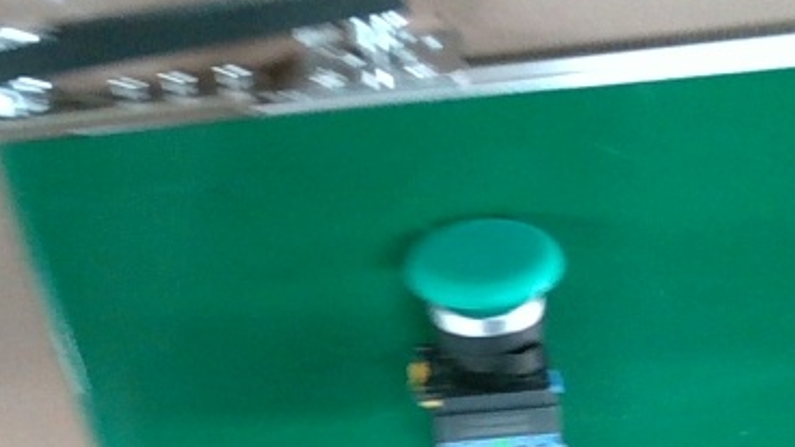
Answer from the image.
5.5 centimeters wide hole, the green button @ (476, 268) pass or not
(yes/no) Yes
